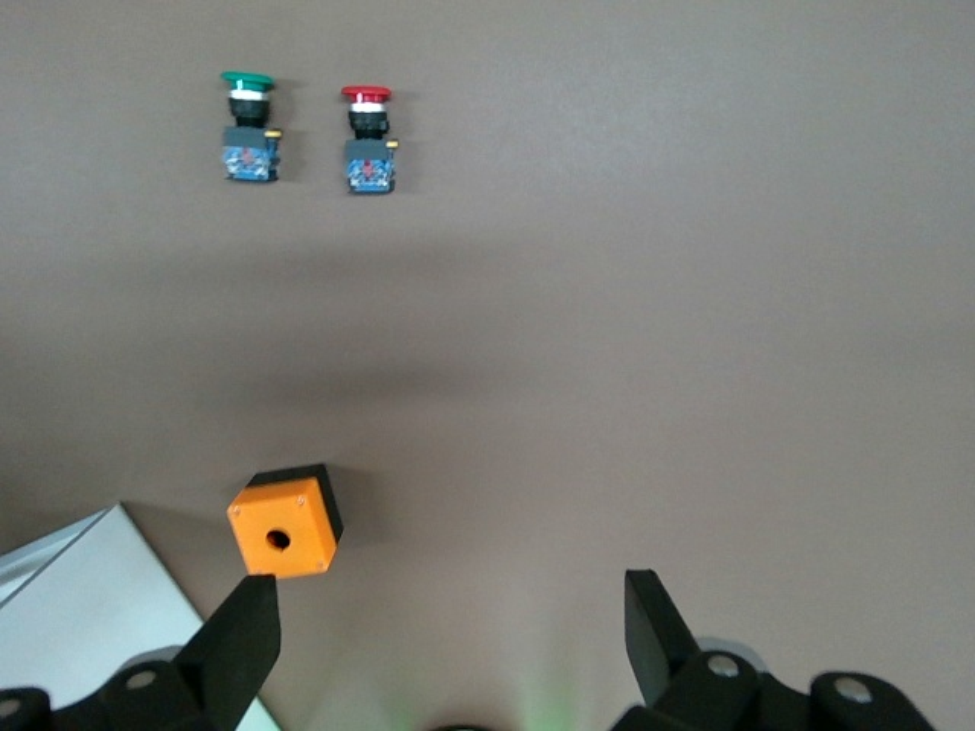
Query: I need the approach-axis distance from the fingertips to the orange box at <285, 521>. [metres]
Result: about 0.345 metres
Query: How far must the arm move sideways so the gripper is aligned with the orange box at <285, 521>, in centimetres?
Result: left 16.7 centimetres
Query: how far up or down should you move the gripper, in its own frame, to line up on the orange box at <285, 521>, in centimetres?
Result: down 11.6 centimetres
